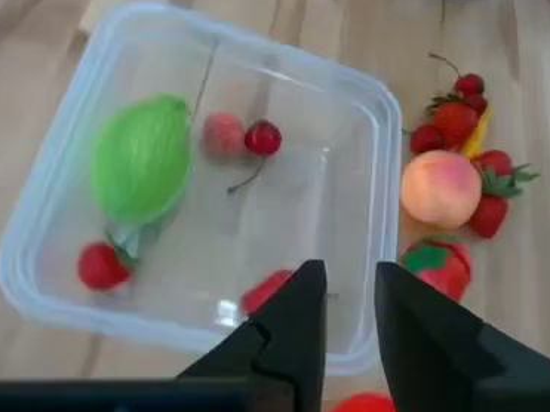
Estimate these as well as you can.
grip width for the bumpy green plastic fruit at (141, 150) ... 1.8 inches.
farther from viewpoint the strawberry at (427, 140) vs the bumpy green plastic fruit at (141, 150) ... The strawberry.
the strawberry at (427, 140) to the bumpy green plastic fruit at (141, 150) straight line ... 8.1 inches.
